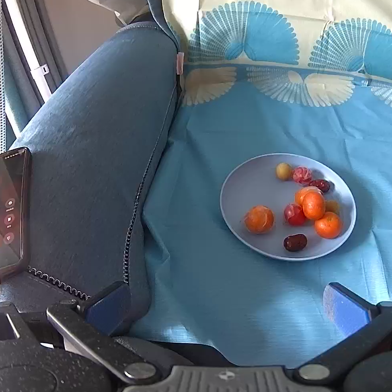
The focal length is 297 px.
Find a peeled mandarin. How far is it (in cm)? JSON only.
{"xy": [259, 218], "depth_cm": 39.3}
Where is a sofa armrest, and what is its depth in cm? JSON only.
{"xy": [93, 170], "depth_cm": 32.1}
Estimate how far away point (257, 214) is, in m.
0.394
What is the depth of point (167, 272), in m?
0.362
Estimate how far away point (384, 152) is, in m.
0.518
